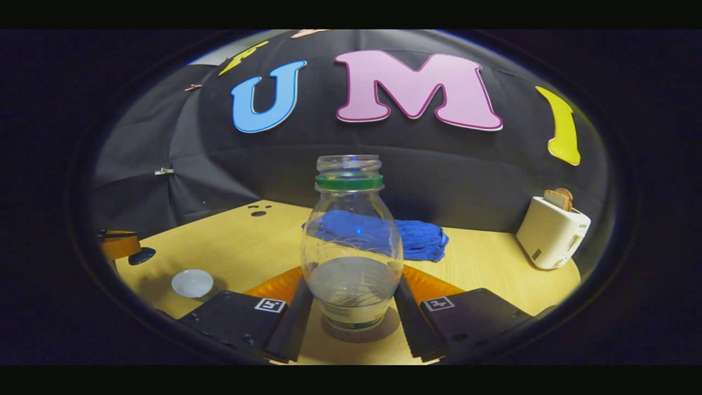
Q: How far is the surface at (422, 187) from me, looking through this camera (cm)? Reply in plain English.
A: It's roughly 36.1 cm from the lens.
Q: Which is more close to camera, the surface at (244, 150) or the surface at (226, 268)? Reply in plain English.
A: The nearer one is the surface at (226, 268).
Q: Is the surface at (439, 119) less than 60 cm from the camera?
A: Yes
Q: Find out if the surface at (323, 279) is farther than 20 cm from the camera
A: No
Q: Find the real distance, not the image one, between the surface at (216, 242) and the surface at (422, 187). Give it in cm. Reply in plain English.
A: Looks like 49.5 cm.
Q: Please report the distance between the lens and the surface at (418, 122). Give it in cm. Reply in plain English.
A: Around 29.6 cm.
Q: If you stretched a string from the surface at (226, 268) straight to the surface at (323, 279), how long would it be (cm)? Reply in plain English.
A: Somewhere around 26.6 cm.
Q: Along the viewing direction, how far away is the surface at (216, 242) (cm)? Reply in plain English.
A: Close to 30.6 cm.
